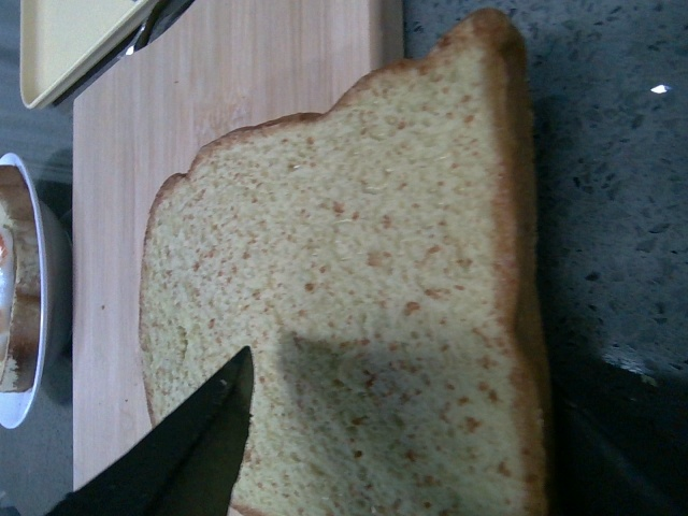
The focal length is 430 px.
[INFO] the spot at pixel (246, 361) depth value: 95 mm
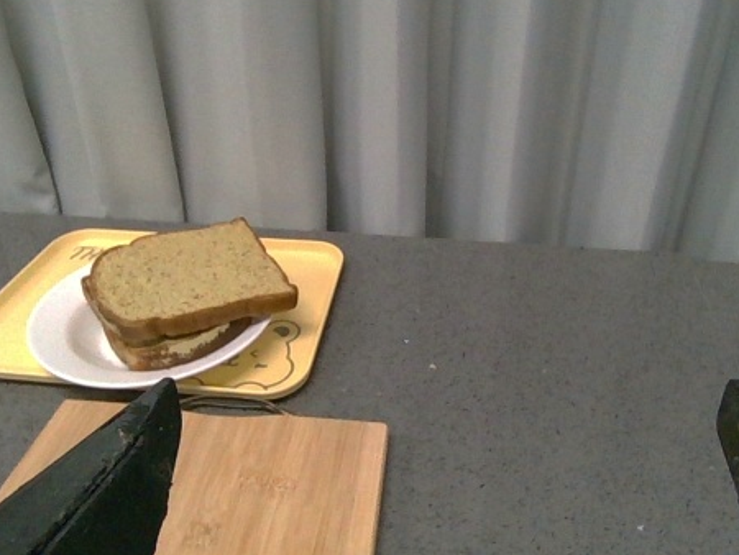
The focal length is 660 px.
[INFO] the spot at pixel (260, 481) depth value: 423 mm
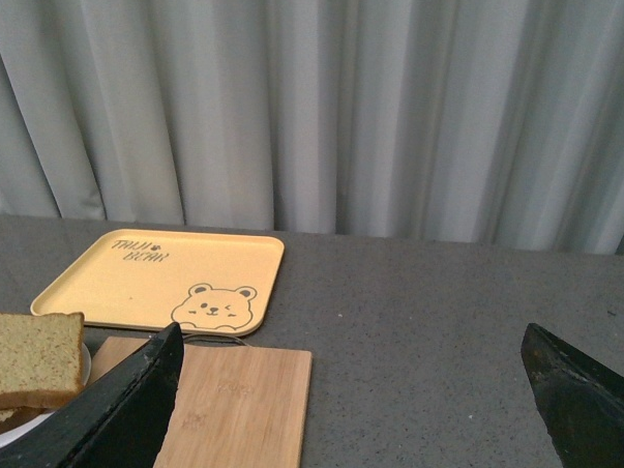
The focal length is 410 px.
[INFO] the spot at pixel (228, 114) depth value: 614 mm
